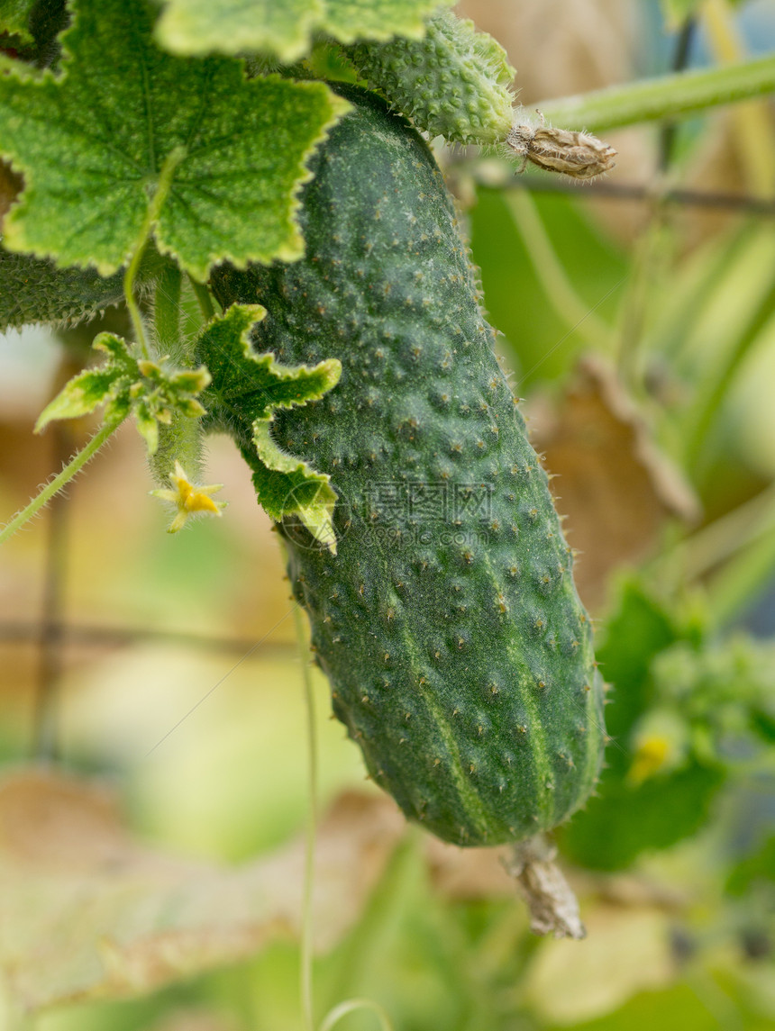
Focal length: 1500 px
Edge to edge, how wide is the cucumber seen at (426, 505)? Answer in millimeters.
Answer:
39 millimeters
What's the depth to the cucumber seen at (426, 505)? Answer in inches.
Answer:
9 inches
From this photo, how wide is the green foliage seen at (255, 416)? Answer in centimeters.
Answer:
2 centimeters
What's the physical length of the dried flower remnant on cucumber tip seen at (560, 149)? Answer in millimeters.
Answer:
16 millimeters
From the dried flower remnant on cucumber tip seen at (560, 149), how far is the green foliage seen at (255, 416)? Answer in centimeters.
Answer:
6 centimeters
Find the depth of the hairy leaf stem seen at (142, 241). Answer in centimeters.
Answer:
20 centimeters
